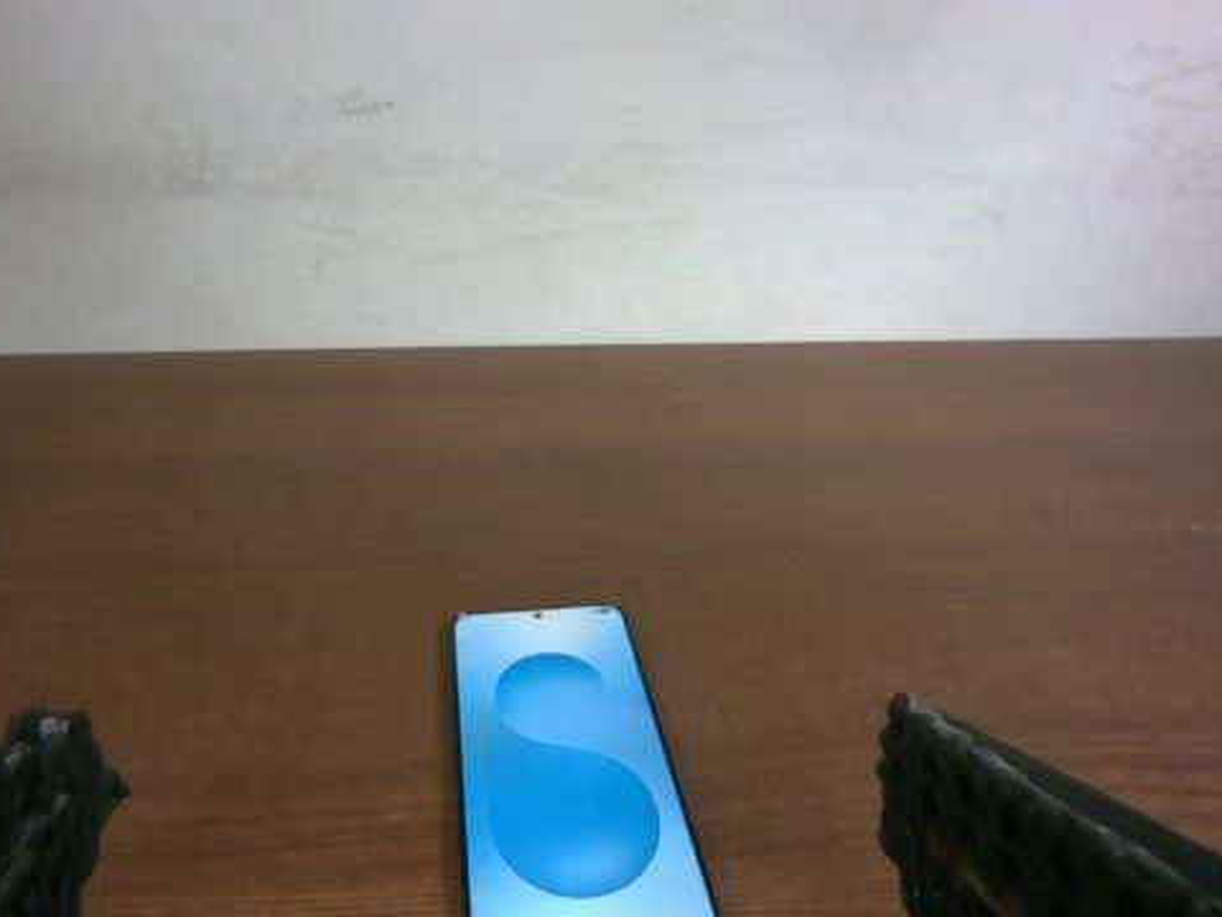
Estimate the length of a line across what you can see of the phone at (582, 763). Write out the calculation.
Physical span ≈ 7.2 cm
Edge pixels: (461, 769), (667, 760)
Span in pixels = √((667 - 461)² + (769 - 760)²) = 206 px
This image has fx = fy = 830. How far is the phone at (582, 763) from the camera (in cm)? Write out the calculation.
Depth = focal length × physical span / span in pixels = 830 × 7.2 / 206 = 29.0 cm
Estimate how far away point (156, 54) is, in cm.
50.7
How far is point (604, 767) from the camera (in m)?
0.286
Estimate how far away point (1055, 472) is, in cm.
47.1
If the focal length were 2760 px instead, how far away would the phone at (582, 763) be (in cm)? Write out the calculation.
Depth = focal length × physical span / span in pixels = 2760 × 7.2 / 206 = 96.5 cm
